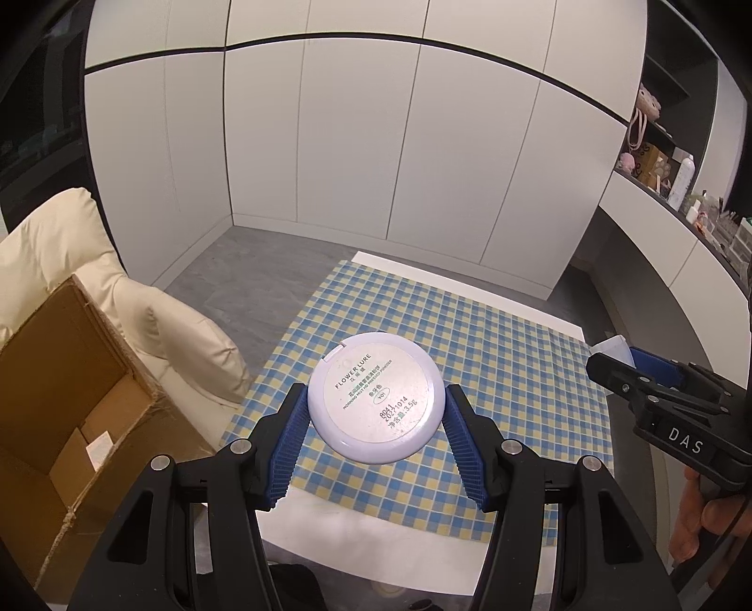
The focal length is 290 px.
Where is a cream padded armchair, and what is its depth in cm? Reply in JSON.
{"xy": [191, 357], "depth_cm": 34.0}
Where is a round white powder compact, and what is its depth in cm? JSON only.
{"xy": [377, 391], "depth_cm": 11.0}
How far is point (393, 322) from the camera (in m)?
0.477
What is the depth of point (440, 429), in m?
0.353
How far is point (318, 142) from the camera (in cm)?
107.1
